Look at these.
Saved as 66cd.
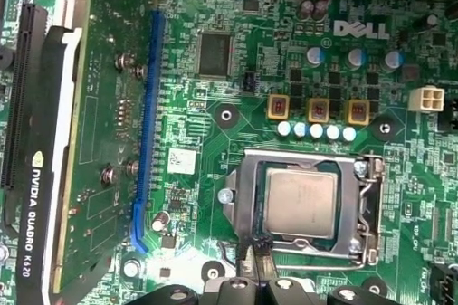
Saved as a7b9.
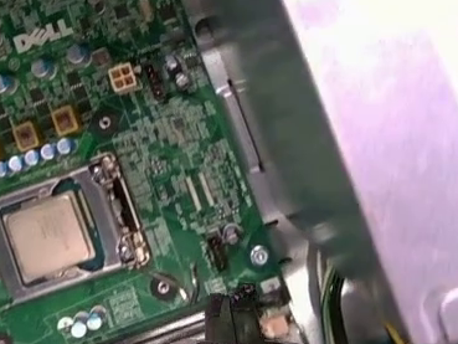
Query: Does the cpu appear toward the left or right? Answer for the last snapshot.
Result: left
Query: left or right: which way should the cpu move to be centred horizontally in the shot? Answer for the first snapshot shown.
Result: left
